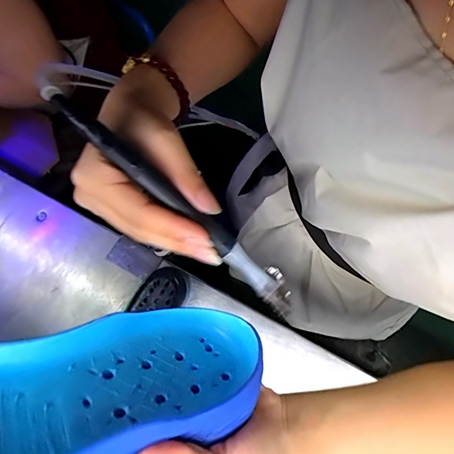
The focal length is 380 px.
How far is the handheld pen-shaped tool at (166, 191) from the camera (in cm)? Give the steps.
Opposite edges: (42, 79), (290, 303)
True size parallel to the image plane: about 19.5 cm
Apparent size = sqrt((290 - 42)^2 + (303 - 79)^2) = 334 px
Depth = focal length * true size / apparent size = 380 * 19.5 / 334 = 22.2 cm
